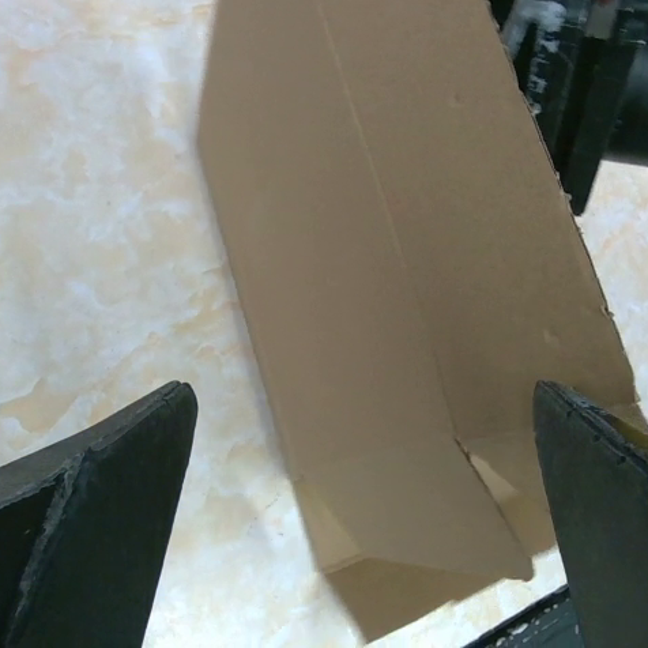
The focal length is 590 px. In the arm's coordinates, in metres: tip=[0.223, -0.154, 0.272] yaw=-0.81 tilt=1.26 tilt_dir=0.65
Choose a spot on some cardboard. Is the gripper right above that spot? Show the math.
Cardboard: at (422, 301)
Spot straight below the gripper: (224, 490)
Offset right in the picture ≈ 0.027 m
Offset up in the picture ≈ 0.038 m
Picture right, in the arm's axes = (cos(yaw), sin(yaw)) = (cos(-0.81), sin(-0.81)) = (0.689, -0.724)
Picture up, in the arm's axes = (-sin(yaw), cos(yaw)) = (0.724, 0.689)
Move = offset right * picture right + offset up * picture up = 0.027 * (0.689, -0.724) + 0.038 * (0.724, 0.689) = (0.046, 0.007) m
Goal = tip + move = (0.223, -0.154) + (0.046, 0.007) = (0.269, -0.147) m
Length of the move = sqrt(0.046^2 + 0.007^2) = 0.047 m
Lined up (within 0.02 m)? 0.047 >= 0.02, so no
